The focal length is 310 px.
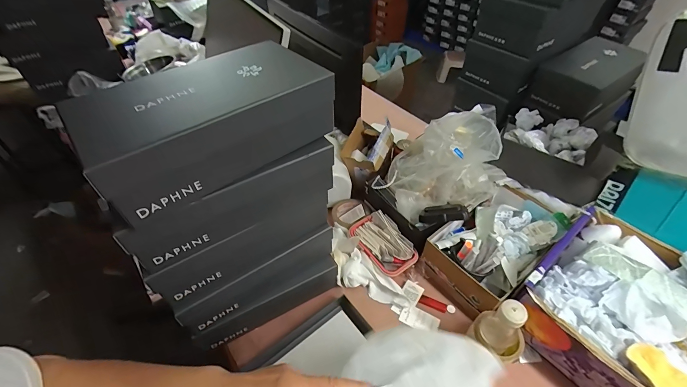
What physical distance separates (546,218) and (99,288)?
5.624ft

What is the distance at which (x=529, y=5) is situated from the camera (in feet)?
2.515

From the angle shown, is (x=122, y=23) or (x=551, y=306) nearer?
(x=551, y=306)

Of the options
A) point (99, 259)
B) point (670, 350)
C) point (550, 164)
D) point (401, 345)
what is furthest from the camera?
point (99, 259)

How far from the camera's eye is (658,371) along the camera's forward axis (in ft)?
1.563

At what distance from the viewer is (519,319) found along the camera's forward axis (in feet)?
1.609

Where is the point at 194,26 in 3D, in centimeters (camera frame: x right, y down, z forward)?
(-58.3, -65.0, 121.7)

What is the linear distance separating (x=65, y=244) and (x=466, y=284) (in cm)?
178.4

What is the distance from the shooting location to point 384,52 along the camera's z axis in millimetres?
2174

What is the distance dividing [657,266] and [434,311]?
1.434ft

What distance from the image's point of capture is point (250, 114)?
1.199 feet

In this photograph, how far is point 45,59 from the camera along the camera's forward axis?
960 mm

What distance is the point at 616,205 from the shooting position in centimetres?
66.1

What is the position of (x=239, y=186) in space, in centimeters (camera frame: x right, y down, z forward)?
(-13.9, -1.0, 41.8)

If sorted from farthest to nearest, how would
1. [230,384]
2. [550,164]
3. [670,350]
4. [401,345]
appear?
[550,164], [670,350], [401,345], [230,384]

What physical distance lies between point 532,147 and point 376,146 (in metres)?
0.368

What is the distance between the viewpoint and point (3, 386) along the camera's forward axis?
255 millimetres

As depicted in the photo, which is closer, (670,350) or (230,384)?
(230,384)

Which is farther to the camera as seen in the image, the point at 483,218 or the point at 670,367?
the point at 483,218

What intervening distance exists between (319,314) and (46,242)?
1604mm

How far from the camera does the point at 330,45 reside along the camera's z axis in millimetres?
791

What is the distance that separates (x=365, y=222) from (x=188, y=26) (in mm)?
1075

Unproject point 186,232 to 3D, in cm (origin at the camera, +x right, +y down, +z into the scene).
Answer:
(-20.8, 5.2, 41.1)
